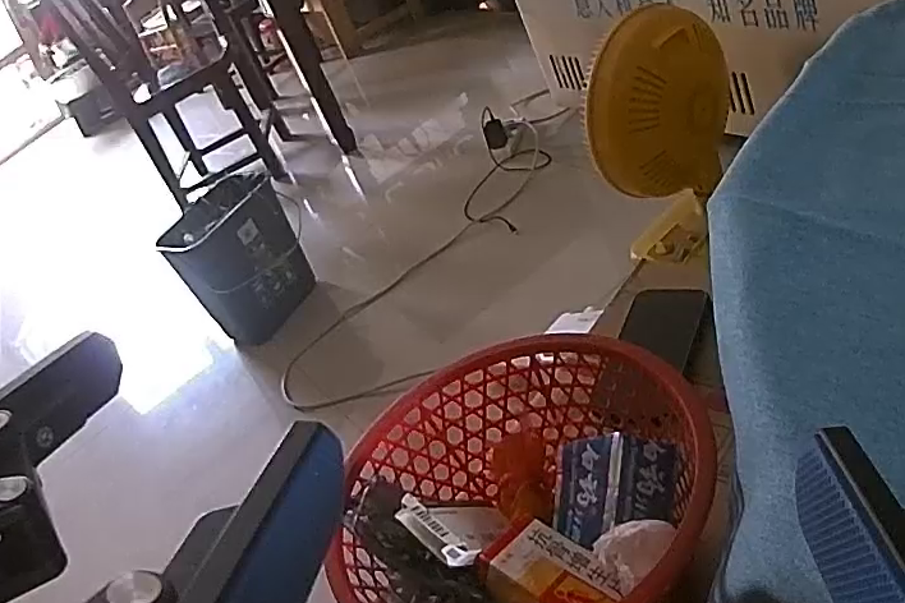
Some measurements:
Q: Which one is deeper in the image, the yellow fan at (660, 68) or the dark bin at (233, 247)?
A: the dark bin
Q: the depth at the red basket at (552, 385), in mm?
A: 517 millimeters
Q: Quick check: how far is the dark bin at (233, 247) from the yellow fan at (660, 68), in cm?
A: 95.8 centimeters
